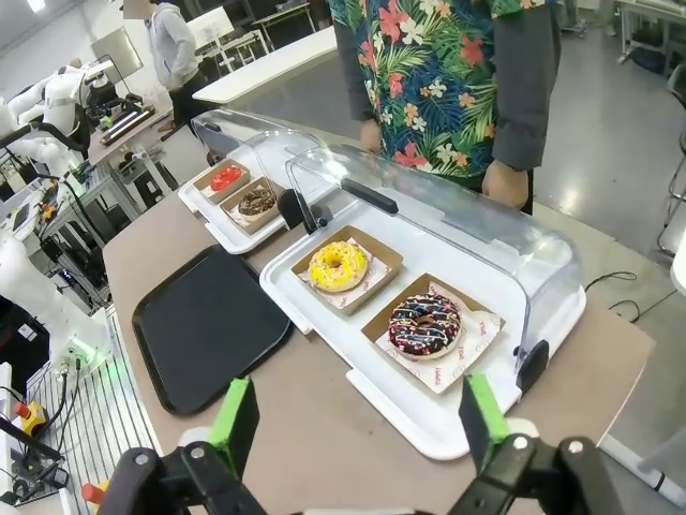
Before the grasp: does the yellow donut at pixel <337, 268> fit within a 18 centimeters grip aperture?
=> Yep
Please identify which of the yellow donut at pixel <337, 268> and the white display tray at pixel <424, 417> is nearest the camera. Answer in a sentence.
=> Checking the yellow donut at pixel <337, 268> against the white display tray at pixel <424, 417>, the one with less depth is the white display tray.
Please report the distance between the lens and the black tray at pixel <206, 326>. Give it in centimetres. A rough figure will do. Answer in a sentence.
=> The black tray at pixel <206, 326> is at a depth of 65 centimeters.
